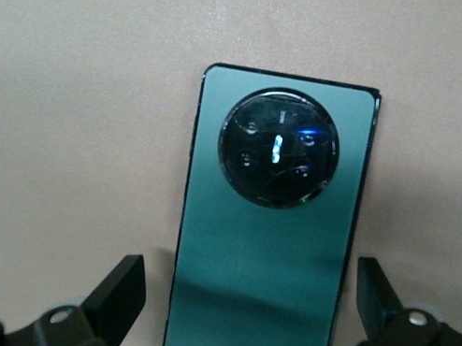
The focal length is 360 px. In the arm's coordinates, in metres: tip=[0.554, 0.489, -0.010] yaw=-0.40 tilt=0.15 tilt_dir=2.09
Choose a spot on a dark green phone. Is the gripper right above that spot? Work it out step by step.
Dark green phone: at (273, 218)
Where the gripper would land: (254, 265)
Error right in the image ≈ 0.011 m
Error up in the image ≈ 0.026 m
Image right, in the arm's axes = (cos(yaw), sin(yaw)) = (cos(-0.40), sin(-0.40)) = (0.921, -0.389)
Image up, in the arm's axes = (-sin(yaw), cos(yaw)) = (0.389, 0.921)
Move = error right × image right + error up × image up = 0.011 × (0.921, -0.389) + 0.026 × (0.389, 0.921) = (0.020, 0.020) m
Goal = tip + move = (0.554, 0.489) + (0.020, 0.020) = (0.574, 0.509) m
Length of the move = √(0.020² + 0.020²) = 0.028 m
Lined up (within 0.02 m)? 0.028 ≥ 0.02, so no
